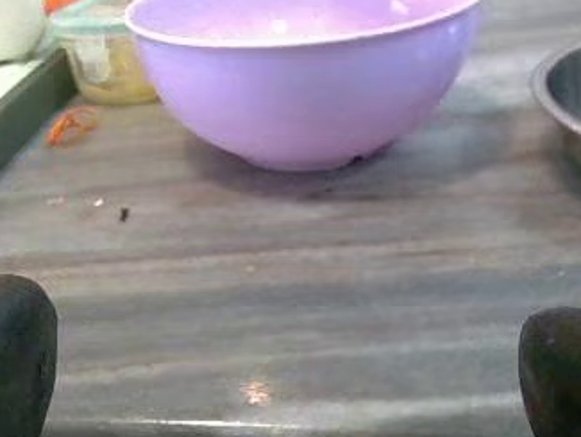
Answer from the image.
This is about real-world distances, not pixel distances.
Going straight from the spot at column 454, row 303 to the spot at column 4, row 120 covers 23.4 cm.
Along the camera's viewing axis, the spot at column 503, row 317 is 20.7 cm out.
The camera is separated from the spot at column 454, row 303 by 21.5 cm.
The camera is separated from the spot at column 75, row 56 by 37.7 cm.
The direct distance between the spot at column 503, row 317 and the spot at column 503, row 299 works out to 0.9 cm.
Seen from the camera, of the spot at column 336, row 94 and the spot at column 503, row 299 the further one is the spot at column 336, row 94.
Going straight from the spot at column 336, row 94 to the spot at column 75, row 56 covers 18.4 cm.
Along the camera's viewing axis, the spot at column 126, row 316 is 22.1 cm out.
